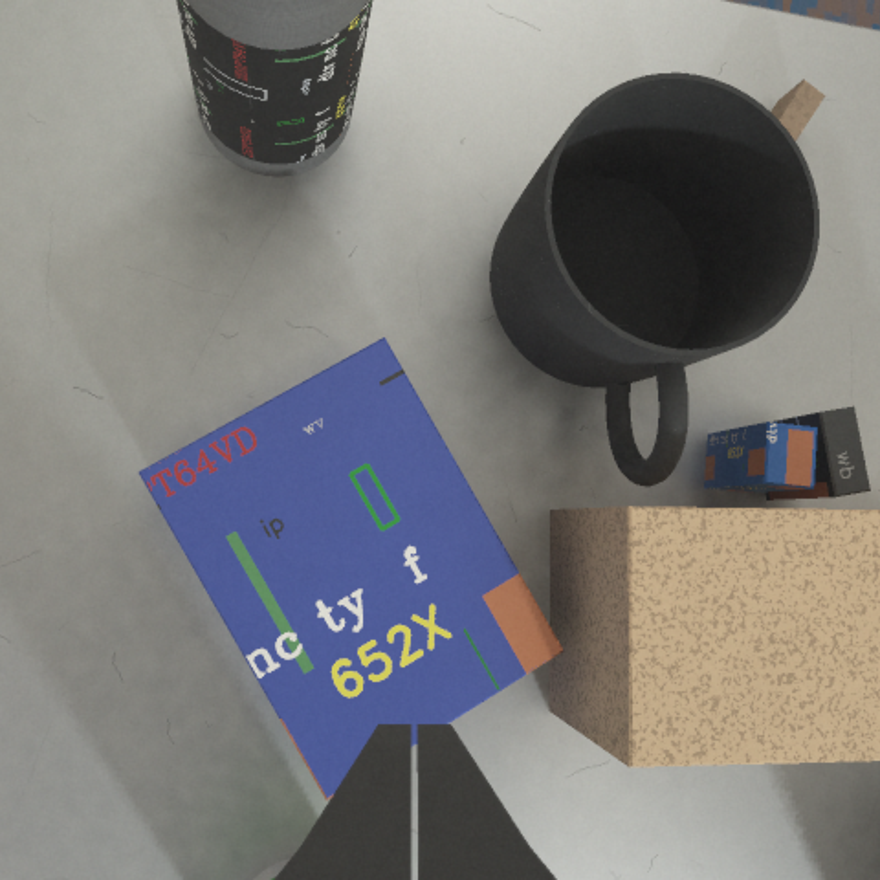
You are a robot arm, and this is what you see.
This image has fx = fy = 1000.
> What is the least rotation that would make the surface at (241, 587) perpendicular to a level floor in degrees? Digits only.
90
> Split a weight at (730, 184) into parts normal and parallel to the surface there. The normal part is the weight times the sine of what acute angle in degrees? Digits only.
1
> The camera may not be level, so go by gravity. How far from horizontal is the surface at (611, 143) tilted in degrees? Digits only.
89
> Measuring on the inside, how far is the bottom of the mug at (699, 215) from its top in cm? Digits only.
9
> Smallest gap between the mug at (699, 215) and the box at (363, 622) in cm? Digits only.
5
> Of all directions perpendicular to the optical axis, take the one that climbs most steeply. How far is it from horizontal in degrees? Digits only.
10
